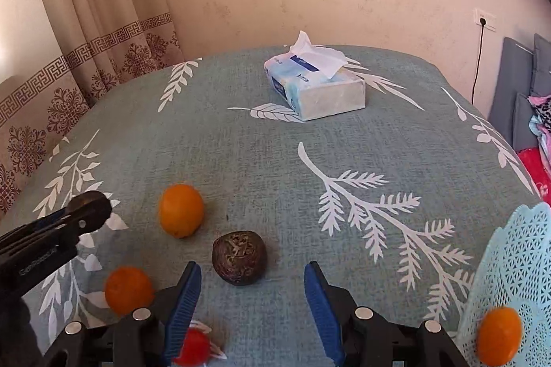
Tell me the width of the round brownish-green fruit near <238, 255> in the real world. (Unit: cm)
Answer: ~3.7 cm.
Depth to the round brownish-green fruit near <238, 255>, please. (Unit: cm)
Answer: ~15.7 cm.
